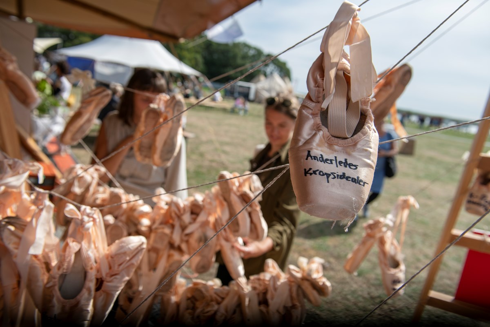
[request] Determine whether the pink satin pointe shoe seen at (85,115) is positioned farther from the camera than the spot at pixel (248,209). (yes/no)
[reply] Yes
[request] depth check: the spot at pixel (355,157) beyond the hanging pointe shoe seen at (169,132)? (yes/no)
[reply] No
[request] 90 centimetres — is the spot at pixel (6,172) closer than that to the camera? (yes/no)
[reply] No
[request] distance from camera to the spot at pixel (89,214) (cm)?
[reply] 139
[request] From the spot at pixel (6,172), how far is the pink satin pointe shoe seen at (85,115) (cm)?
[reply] 46
